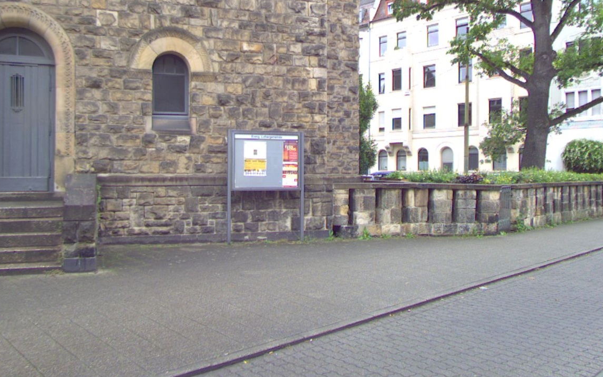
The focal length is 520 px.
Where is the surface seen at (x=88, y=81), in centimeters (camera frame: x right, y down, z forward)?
(-366, -176, 864)

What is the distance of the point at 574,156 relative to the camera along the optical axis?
38953 mm

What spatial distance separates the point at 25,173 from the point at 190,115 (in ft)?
9.80

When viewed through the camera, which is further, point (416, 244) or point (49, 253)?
point (416, 244)

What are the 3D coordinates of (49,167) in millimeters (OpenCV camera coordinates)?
(-4371, -345, 8733)

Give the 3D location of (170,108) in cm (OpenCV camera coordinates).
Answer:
(-279, -163, 1088)

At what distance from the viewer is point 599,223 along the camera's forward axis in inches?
580

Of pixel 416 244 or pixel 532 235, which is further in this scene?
pixel 532 235

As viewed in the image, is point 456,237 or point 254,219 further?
point 456,237

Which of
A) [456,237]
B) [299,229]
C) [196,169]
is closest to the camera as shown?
[196,169]

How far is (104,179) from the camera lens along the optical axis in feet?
28.7

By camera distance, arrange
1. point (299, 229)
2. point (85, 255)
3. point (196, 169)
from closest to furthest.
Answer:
1. point (85, 255)
2. point (196, 169)
3. point (299, 229)

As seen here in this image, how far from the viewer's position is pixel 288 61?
10.00 meters

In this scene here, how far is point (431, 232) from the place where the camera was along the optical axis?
1114 cm

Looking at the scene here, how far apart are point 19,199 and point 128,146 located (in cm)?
197

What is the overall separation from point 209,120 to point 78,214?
3446 mm

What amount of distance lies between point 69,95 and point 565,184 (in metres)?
12.9

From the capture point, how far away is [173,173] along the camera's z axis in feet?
30.5

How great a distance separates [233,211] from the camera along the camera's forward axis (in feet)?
31.1

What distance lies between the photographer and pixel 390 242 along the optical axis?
389 inches

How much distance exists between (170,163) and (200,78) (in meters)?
1.60

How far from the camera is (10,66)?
8511mm

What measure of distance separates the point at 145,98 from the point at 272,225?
10.6ft
